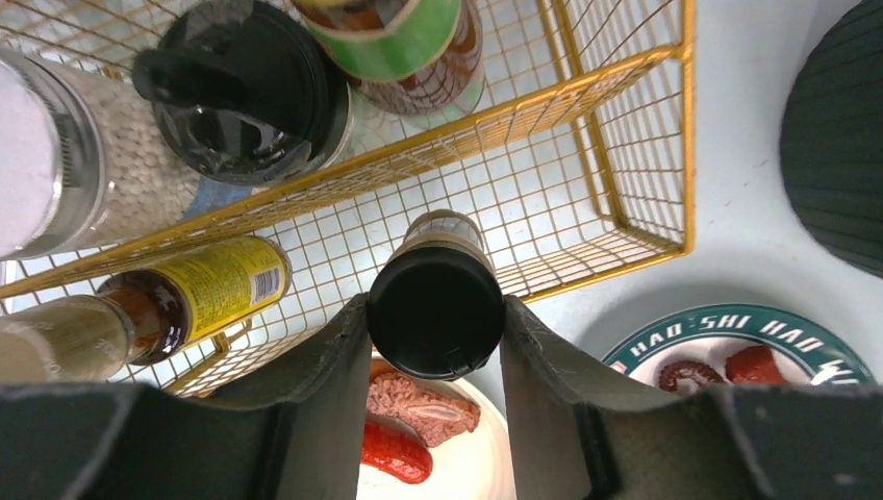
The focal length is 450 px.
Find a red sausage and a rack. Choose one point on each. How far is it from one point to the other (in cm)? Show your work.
Red sausage: at (394, 453), depth ≈ 30.1 cm
Rack: at (562, 166), depth ≈ 28.1 cm
Difference across the image ≈ 21.8 cm
Depth difference = 30.1 - 28.1 = 2.0 cm
Straight-line distance = sqrt(difference across the image^2 + depth difference^2) = sqrt(21.8^2 + 2.0^2) = 21.9 cm
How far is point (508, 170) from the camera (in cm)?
28.6
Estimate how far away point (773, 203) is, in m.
0.28
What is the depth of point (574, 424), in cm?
6.5
